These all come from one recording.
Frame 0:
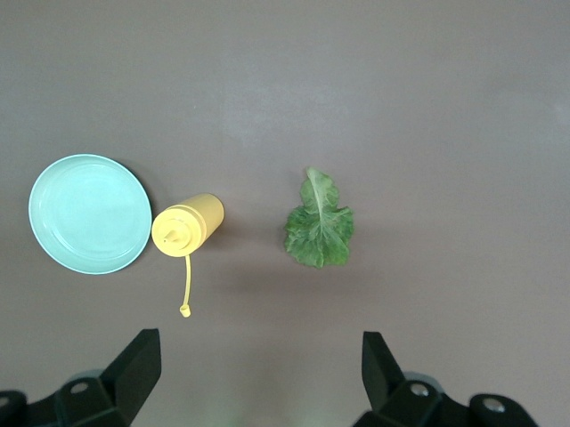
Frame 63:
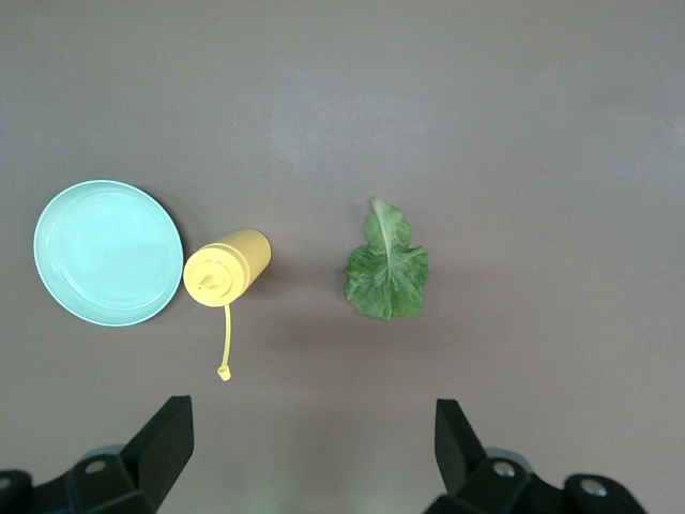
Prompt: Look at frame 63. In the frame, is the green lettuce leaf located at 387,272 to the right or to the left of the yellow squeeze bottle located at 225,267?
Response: right

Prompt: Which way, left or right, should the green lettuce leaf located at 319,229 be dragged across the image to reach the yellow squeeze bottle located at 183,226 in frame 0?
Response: left

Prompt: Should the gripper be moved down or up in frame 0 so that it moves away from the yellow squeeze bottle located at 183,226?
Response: down

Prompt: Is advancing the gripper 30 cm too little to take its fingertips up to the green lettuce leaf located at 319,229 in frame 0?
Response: yes

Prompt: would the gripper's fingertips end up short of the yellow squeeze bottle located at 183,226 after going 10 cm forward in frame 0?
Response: yes

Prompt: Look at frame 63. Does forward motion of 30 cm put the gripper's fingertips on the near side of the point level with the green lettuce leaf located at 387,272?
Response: yes

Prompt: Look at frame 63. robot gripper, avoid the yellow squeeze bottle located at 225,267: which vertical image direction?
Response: down

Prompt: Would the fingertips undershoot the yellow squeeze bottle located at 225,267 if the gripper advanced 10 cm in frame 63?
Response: yes

